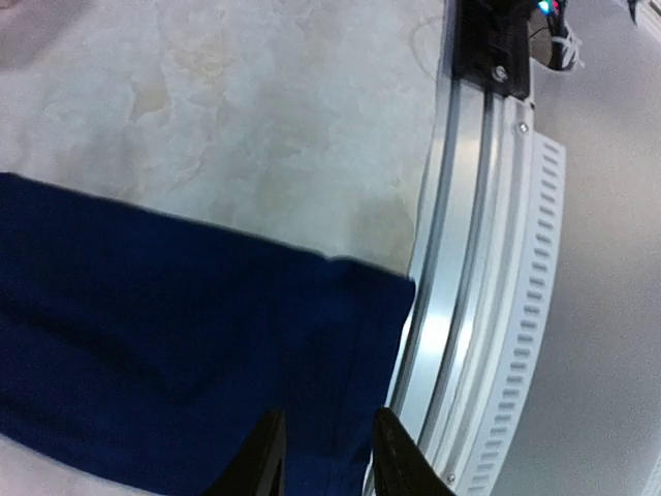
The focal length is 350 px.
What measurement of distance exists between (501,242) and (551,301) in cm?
7.0

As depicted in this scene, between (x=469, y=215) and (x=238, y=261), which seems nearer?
(x=238, y=261)

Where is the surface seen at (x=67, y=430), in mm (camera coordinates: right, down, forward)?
(-183, 132, 175)

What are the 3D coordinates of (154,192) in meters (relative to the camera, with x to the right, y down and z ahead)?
(-0.107, -0.031, 0.198)

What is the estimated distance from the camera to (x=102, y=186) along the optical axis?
0.193 metres

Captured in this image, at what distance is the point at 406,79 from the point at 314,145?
0.279 ft

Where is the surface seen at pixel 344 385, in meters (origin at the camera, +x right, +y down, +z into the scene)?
(0.010, 0.089, 0.207)

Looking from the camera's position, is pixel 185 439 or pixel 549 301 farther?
pixel 549 301

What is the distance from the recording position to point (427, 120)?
22.7cm

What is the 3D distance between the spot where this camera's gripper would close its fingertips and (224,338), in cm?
12.2

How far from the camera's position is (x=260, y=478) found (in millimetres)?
68

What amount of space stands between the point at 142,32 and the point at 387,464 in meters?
0.284

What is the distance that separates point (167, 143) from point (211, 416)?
0.174 m

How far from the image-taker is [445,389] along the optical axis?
0.221 metres

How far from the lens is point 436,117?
0.749ft

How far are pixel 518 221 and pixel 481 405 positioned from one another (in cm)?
13.9

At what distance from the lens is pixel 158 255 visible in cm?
19.4

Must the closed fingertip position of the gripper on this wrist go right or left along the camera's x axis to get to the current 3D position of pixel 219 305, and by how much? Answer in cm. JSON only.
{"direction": "left", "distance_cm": 6.4}

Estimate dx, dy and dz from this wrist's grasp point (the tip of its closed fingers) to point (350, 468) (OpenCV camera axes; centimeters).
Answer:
(1.5, 9.9, 10.9)

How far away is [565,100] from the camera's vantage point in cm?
24.9

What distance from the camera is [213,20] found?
0.680 feet

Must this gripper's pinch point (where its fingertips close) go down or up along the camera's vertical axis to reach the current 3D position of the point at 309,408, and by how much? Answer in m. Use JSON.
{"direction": "down", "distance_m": 0.050}

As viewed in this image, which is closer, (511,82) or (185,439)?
(185,439)

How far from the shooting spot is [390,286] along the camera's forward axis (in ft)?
0.696

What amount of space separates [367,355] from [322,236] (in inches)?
3.13
